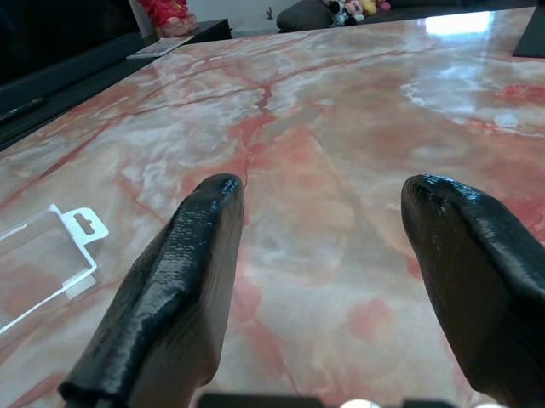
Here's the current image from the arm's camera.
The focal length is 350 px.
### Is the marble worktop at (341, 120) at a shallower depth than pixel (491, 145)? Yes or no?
No

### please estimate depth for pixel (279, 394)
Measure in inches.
The depth is 6.3 in.

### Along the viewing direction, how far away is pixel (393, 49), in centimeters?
About 50.2 cm.

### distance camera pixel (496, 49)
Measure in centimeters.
Maybe 43.1 cm.

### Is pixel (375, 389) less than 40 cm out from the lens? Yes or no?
Yes

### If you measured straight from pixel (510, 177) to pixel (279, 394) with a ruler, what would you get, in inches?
About 8.5 in.

